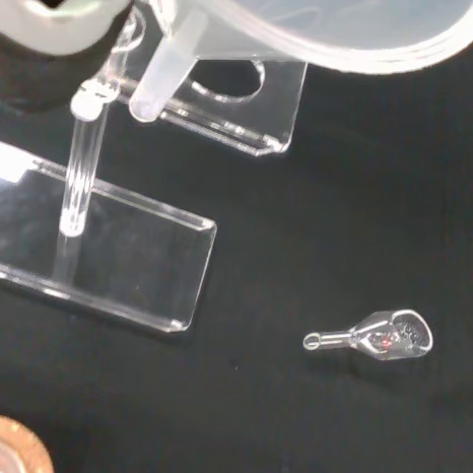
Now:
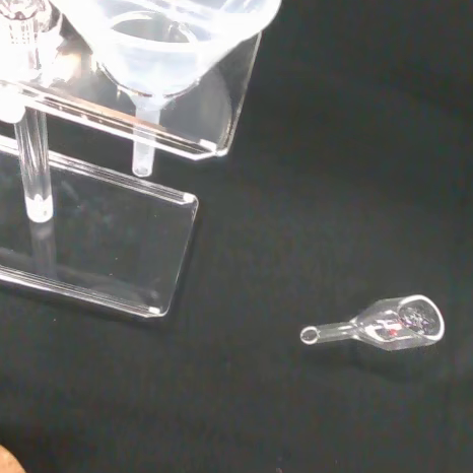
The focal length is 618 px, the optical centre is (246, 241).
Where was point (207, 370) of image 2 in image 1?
[222, 373]
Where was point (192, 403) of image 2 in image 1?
[209, 402]
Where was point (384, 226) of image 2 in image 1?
[373, 254]
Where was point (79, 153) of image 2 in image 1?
[104, 178]
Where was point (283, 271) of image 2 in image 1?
[287, 288]
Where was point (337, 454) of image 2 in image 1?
[342, 453]
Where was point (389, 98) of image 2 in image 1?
[371, 148]
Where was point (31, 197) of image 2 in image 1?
[69, 207]
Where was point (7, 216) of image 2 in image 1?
[39, 229]
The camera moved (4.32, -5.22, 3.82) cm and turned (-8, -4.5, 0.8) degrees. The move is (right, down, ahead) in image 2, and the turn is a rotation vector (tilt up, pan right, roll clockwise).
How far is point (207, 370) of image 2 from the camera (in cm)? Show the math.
Same point in image 1: (222, 373)
Lens distortion: small
Without the rotation = (222, 373) rotated by (8, 4.5, -0.8) degrees = (272, 285)
Parallax in y = 285 − 370 = -85 px
Pixels from centre = 285 − 241 = 44 px
Depth = (focal length × move down − pixels from centre × move ahead) / parallax = (618 × (-5.22) − 44 × 3.82) / (-85) = (-3225.96 − 168.08) / (-85) = -3394.04 / (-85) = 39.9 cm
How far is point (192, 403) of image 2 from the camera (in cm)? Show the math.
Same point in image 1: (209, 402)
Lens distortion: small
Without the rotation = (209, 402) rotated by (8, 4.5, -0.8) degrees = (260, 312)
Parallax in y = 312 − 403 = -91 px
Pixels from centre = 312 − 241 = 71 px
Depth = (focal length × move down − pixels from centre × move ahead) / parallax = (618 × (-5.22) − 71 × 3.82) / (-91) = (-3225.96 − 271.22) / (-91) = -3497.18 / (-91) = 38.4 cm
